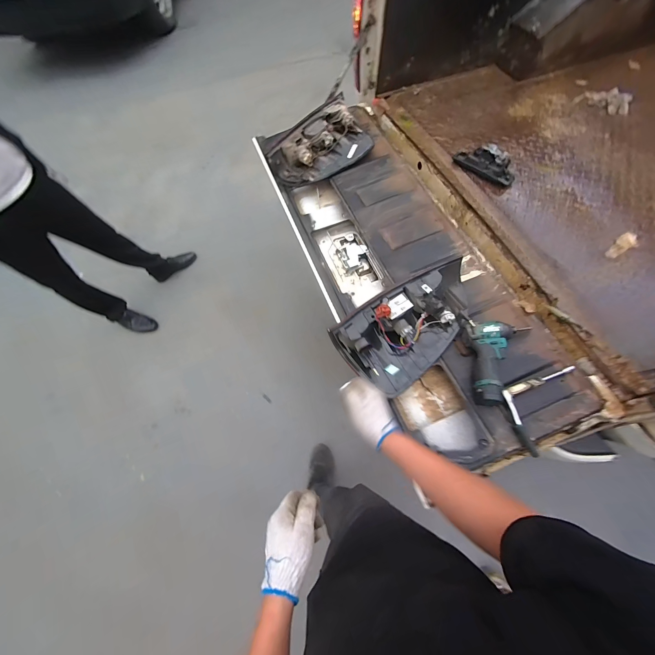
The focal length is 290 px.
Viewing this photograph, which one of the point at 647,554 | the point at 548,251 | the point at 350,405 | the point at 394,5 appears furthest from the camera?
the point at 647,554

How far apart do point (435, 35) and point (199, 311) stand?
1730mm

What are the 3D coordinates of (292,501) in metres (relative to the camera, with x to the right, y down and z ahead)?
(-0.054, 0.264, 0.438)

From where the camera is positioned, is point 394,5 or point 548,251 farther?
point 394,5

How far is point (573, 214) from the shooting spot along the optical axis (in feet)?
2.99

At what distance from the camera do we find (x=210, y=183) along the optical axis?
238.9cm

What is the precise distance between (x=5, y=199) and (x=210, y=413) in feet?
3.55

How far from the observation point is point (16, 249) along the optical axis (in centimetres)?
104.1

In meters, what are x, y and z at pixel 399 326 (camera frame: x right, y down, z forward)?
(0.182, -0.003, 0.729)

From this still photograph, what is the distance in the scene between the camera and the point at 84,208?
123.1 cm

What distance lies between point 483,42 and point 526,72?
0.716 ft

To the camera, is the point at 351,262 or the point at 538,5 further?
the point at 538,5

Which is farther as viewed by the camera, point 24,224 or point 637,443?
point 24,224

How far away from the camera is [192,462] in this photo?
137.6cm

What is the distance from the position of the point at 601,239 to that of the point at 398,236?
1.924 feet

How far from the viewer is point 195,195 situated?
2.34 metres

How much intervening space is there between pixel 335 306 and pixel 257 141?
33.25 inches

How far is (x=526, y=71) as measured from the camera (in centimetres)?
120.3

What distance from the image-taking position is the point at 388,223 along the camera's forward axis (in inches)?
38.13

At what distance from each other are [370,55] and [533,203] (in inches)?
32.66

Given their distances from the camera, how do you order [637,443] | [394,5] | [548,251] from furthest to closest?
[394,5]
[548,251]
[637,443]

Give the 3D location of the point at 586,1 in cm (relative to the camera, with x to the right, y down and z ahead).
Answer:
(94.0, -118.5, 104.7)

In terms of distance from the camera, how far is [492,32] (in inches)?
46.20
